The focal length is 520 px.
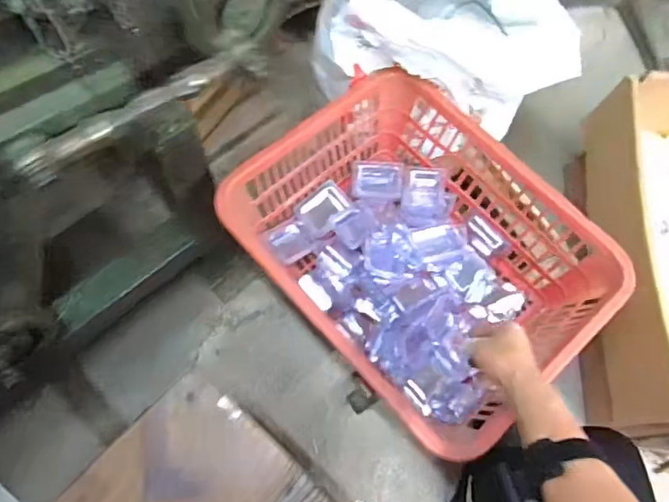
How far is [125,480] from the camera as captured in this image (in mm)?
478

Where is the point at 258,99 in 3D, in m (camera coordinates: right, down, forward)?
(-0.187, -0.372, 1.278)

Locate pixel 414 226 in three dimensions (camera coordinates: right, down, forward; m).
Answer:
(0.127, -0.038, 0.824)

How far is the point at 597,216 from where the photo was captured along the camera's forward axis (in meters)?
0.95

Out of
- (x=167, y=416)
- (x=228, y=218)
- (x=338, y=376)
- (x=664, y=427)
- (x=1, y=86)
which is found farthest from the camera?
(x=338, y=376)

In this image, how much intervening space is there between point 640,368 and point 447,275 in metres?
0.32

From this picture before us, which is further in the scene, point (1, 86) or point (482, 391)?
point (482, 391)

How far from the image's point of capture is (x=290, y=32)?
1.25 meters

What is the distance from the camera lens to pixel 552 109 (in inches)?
55.36

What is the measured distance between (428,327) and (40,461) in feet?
2.36

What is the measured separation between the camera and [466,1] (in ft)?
2.99

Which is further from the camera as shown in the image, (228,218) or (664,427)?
(664,427)

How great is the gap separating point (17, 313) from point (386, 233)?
536 mm

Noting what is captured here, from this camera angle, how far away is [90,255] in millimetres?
1161

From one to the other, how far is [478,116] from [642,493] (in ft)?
1.95

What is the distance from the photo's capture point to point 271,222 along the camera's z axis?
0.82 meters

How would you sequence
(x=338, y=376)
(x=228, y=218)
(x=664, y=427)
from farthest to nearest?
1. (x=338, y=376)
2. (x=664, y=427)
3. (x=228, y=218)

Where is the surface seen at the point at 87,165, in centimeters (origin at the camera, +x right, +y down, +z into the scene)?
(-54.1, -18.7, 113.9)

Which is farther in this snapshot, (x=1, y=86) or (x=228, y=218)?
(x=228, y=218)

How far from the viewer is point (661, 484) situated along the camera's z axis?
94.1cm

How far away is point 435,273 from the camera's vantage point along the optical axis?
0.82m

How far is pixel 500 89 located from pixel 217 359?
71.2cm

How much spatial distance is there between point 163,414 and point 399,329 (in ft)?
1.20
